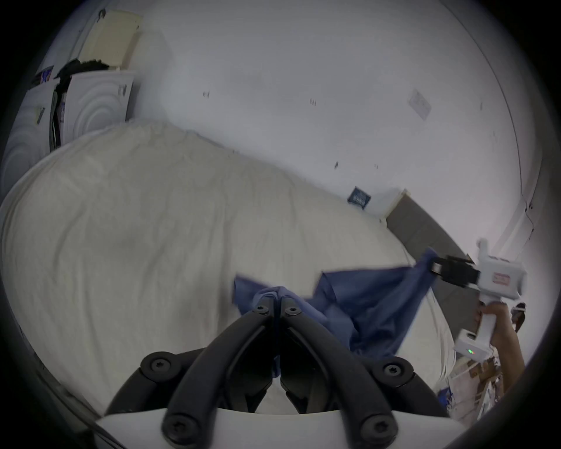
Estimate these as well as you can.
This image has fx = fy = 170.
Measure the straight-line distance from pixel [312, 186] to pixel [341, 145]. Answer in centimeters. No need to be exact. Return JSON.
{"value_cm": 36}

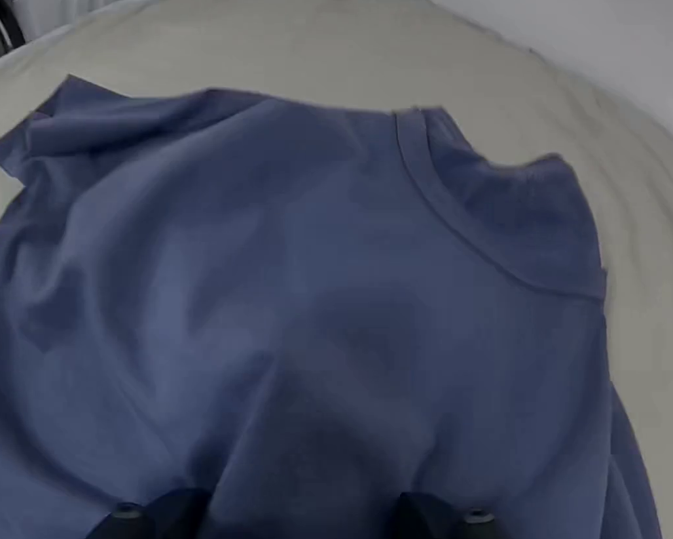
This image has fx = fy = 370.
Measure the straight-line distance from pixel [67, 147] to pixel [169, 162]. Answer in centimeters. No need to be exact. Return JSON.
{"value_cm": 11}

